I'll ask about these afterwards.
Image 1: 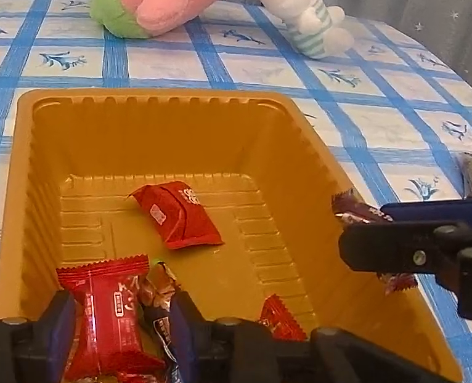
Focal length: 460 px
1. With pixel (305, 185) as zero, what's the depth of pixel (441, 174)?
Pixel (441, 174) sits 13.2 cm further back.
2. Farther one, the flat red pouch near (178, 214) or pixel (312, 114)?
It's pixel (312, 114).
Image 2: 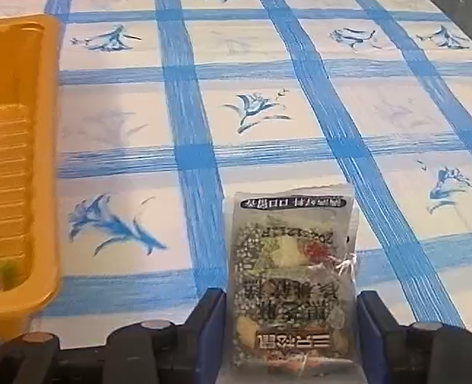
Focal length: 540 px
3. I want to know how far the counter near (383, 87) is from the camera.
Roughly 47.3 cm from the viewpoint.
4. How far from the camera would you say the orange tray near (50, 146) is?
Maybe 28.1 cm.
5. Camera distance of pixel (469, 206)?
Pixel (469, 206) sits about 36.6 cm away.
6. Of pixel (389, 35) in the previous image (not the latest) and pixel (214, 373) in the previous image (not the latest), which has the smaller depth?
Pixel (214, 373) in the previous image (not the latest) is the nearer one.
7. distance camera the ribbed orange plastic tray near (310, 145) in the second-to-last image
Approximately 33.3 cm.
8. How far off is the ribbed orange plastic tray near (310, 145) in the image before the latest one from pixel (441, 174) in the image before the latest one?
That's roughly 21.4 cm.
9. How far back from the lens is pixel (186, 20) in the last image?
I'd estimate 52.9 cm.
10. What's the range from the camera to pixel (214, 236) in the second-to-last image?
The camera is 31.8 cm from pixel (214, 236) in the second-to-last image.
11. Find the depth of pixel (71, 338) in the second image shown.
About 27.1 cm from the camera.
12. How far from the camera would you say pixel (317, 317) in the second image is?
14.5 cm from the camera.
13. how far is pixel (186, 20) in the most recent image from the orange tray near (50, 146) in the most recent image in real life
Approximately 29.3 cm.
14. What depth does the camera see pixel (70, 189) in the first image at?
33.1 cm, roughly.
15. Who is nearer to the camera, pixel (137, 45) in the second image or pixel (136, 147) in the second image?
Pixel (136, 147) in the second image.
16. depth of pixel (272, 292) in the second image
Estimated at 15.1 cm.
